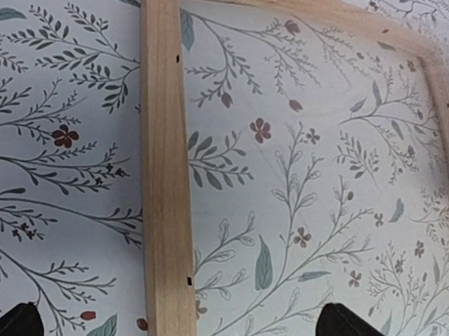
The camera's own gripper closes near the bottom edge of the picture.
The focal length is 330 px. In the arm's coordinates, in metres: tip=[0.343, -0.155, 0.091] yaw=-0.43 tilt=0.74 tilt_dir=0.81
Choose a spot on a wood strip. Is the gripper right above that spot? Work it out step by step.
Wood strip: pixel (169, 290)
Spot straight below the gripper: (135, 288)
Offset right in the picture ≈ 0.013 m
Offset up in the picture ≈ 0.003 m
Picture right, in the arm's axes = (cos(yaw), sin(yaw)) = (cos(-0.43), sin(-0.43)) = (0.909, -0.417)
Picture up, in the arm's axes = (-sin(yaw), cos(yaw)) = (0.417, 0.909)
Move = offset right × picture right + offset up × picture up = 0.013 × (0.909, -0.417) + 0.003 × (0.417, 0.909) = (0.013, -0.003) m
Target = tip + move = (0.343, -0.155) + (0.013, -0.003) = (0.356, -0.158) m
Distance to move = √(0.013² + (-0.003)²) = 0.013 m
Lined up (within 0.02 m)? 0.013 < 0.02, so yes
